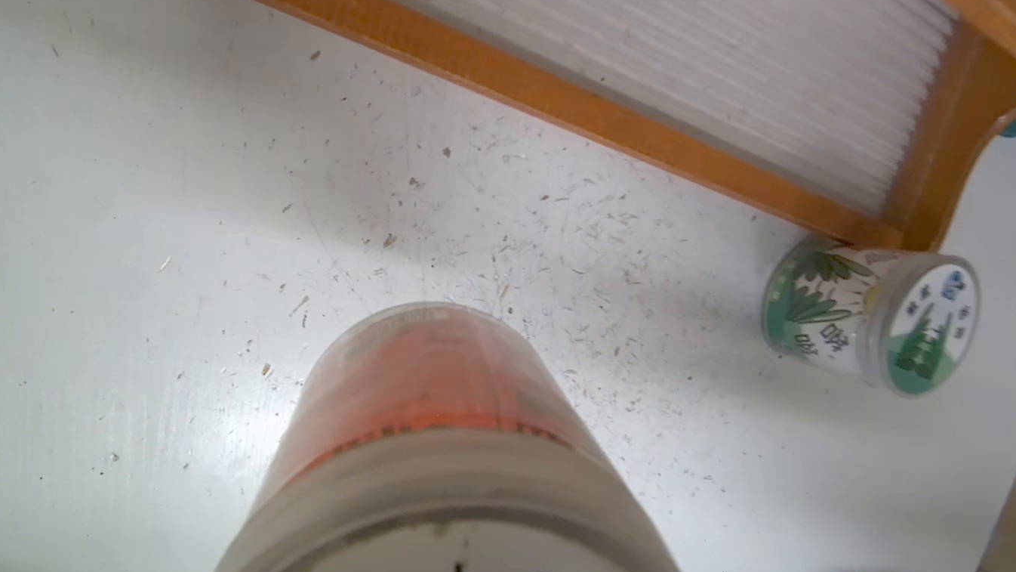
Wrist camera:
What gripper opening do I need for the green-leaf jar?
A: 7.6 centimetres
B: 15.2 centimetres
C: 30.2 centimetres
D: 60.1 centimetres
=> A
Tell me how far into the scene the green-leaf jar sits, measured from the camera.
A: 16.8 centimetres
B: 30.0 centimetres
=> B
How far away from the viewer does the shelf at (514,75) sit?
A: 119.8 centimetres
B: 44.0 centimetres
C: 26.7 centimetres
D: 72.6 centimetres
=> C
